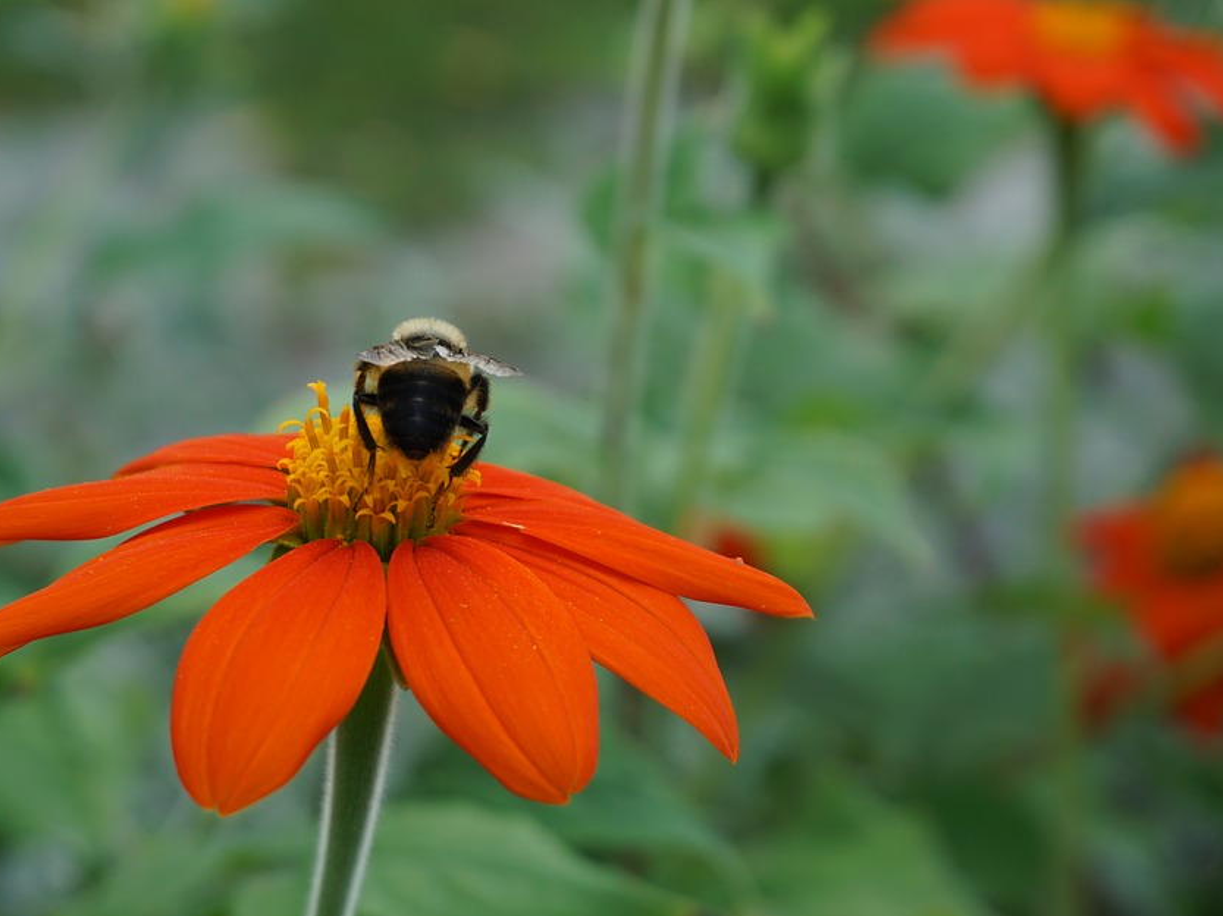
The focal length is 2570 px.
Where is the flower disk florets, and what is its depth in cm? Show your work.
Position in the image: (366, 482)
Edges: (288, 454), (457, 518)
Apparent size = √((457 - 288)² + (518 - 454)²) = 181 px
Real size ≈ 1.8 cm
Depth = focal length × real size / apparent size = 2570 × 1.8 / 181 = 25.6 cm
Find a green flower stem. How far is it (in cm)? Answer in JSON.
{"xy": [1059, 552], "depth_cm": 46.7}
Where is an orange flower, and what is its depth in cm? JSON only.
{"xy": [366, 586], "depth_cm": 23.3}
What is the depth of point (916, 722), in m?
0.49
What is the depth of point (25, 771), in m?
0.37
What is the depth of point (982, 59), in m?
0.42
